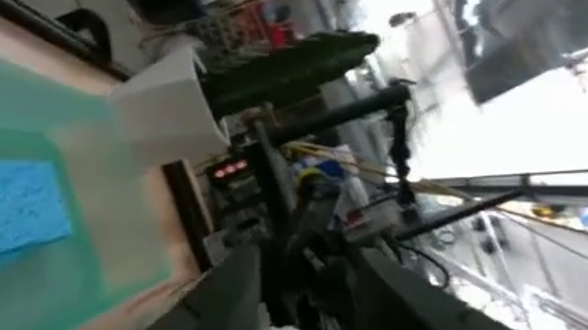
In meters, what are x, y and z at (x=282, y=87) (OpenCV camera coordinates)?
(-0.016, -0.101, 0.603)

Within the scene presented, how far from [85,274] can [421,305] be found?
333 mm

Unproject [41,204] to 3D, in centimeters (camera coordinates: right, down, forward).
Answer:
(-17.6, 2.8, 31.0)

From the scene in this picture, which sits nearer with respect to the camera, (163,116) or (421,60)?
(163,116)

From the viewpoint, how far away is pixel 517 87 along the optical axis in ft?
12.01

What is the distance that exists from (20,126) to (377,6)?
4506mm

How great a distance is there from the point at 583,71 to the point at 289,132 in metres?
2.65

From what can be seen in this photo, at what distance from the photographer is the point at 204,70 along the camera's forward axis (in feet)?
2.11

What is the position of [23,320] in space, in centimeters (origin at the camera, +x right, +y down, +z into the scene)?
(-16.6, 9.5, 26.7)

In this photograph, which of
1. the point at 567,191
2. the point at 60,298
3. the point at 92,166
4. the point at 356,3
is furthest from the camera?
the point at 356,3

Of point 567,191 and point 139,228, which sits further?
point 567,191

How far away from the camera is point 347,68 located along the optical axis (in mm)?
599

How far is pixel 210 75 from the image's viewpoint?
620 millimetres

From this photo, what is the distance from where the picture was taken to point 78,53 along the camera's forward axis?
58.6 centimetres

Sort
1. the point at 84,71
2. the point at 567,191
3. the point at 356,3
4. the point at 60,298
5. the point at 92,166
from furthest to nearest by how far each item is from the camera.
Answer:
1. the point at 356,3
2. the point at 567,191
3. the point at 84,71
4. the point at 92,166
5. the point at 60,298

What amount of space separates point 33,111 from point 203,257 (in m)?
0.46

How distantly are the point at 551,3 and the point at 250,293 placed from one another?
12.246 ft

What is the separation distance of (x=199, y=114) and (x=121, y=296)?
265 mm

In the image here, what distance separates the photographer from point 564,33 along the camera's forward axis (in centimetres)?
313.0

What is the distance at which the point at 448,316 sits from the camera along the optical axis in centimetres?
7.2

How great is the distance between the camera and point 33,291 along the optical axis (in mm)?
285

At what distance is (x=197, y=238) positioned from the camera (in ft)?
2.56
